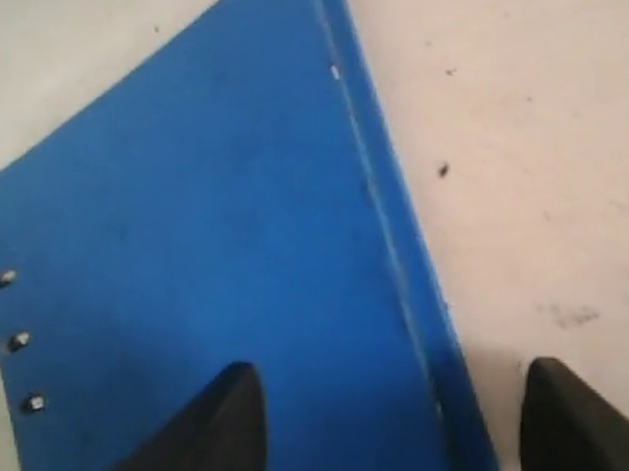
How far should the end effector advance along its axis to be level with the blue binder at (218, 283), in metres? about 0.049 metres
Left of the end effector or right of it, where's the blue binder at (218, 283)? left
